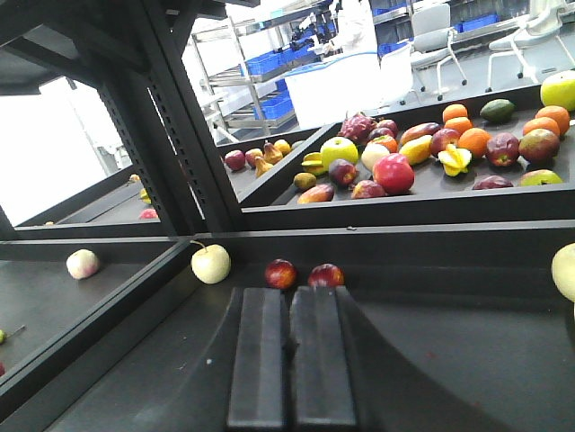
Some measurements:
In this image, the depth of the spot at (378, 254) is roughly 0.81 m.
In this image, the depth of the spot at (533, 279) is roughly 0.66 m.
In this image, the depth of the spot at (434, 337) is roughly 0.61 m.
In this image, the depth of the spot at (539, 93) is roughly 1.29 m.
